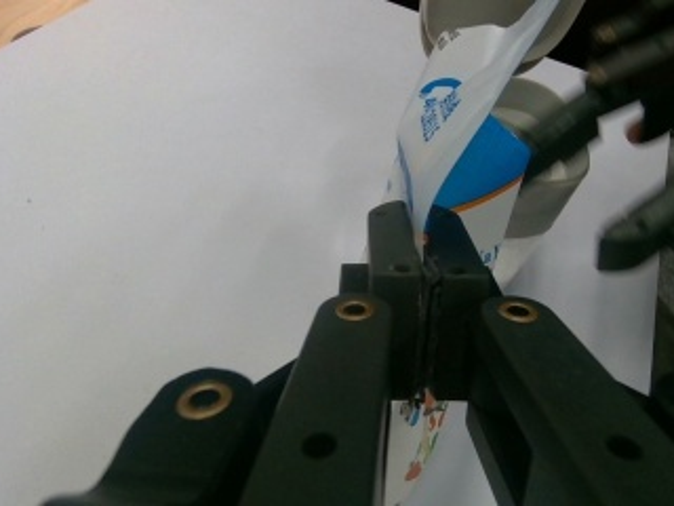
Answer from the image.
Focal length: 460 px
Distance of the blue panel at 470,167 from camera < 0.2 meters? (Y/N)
Y.
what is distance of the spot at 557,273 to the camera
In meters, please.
About 0.286 meters.
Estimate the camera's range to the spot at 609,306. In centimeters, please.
About 27.5 centimeters.
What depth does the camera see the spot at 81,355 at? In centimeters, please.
About 23.8 centimeters.
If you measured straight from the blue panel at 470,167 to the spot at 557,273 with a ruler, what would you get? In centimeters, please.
About 19.8 centimeters.
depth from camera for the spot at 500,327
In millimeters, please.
About 71 millimeters.
